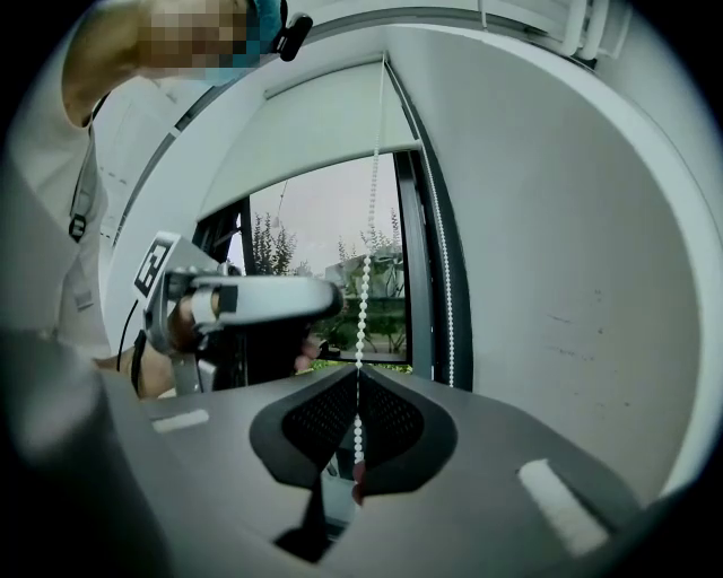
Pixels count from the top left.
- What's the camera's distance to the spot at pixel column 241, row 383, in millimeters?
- 127mm.
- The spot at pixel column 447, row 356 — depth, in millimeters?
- 213mm.
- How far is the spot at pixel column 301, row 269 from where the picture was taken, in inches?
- 23.5in.
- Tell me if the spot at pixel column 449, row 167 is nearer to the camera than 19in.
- Yes.
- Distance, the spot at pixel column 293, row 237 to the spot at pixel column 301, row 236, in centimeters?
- 3.5cm.
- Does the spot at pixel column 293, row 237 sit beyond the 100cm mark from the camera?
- No.
